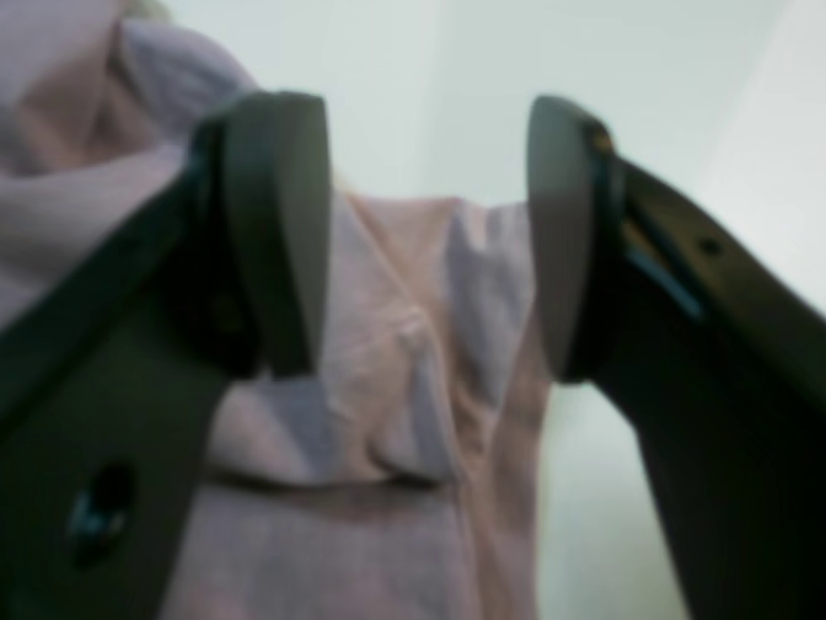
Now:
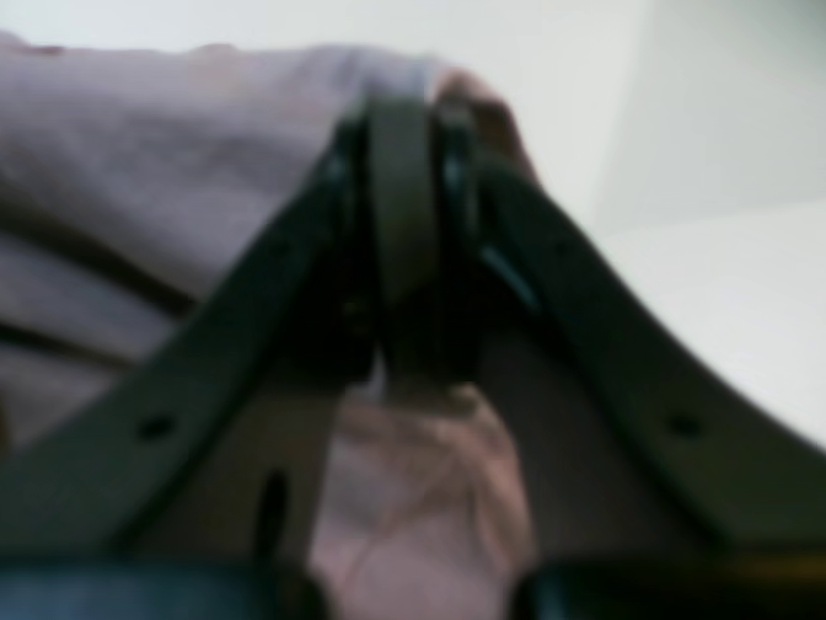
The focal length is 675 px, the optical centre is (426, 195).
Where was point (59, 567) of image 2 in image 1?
on the gripper
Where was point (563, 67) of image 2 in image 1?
out of view
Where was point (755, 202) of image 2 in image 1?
out of view
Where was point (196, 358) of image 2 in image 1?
on the gripper
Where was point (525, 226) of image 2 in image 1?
on the gripper
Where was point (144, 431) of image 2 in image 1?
on the gripper
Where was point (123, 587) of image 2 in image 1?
on the gripper
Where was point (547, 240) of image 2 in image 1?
on the gripper
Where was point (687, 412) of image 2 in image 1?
on the gripper
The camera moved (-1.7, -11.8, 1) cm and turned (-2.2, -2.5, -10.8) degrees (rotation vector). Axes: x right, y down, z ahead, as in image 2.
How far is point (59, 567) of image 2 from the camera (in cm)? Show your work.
Match in image 1: it moves with the camera, so can't triangulate
Depth ≈ 3.8 cm
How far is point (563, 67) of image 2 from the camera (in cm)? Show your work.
Match in image 1: out of view, so can't triangulate
Depth ≈ 25.8 cm
